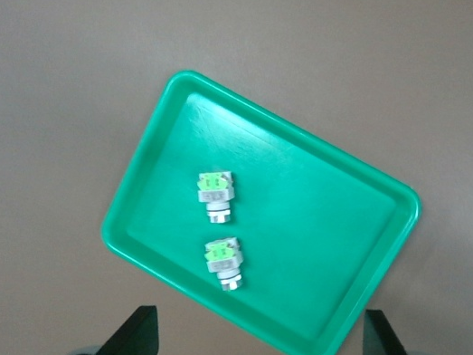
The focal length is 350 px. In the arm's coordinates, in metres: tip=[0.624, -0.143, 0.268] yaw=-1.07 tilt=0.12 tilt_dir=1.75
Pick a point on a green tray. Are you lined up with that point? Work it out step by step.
Green tray: pixel (321, 222)
Going straight down, the gripper lands at: (301, 234)
Gap right in the picture ≈ 0.026 m
Gap up in the picture ≈ 0.016 m
Picture right, in the arm's axes = (cos(yaw), sin(yaw)) = (cos(-1.07), sin(-1.07)) = (0.480, -0.877)
Picture up, in the arm's axes = (-sin(yaw), cos(yaw)) = (0.877, 0.480)
Move = gap right × picture right + gap up × picture up = 0.026 × (0.480, -0.877) + 0.016 × (0.877, 0.480) = (0.027, -0.015) m
Goal = tip + move = (0.624, -0.143) + (0.027, -0.015) = (0.651, -0.158) m
Length of the move = √(0.027² + (-0.015)²) = 0.031 m
Lined up (within 0.02 m)? 0.031 ≥ 0.02, so no
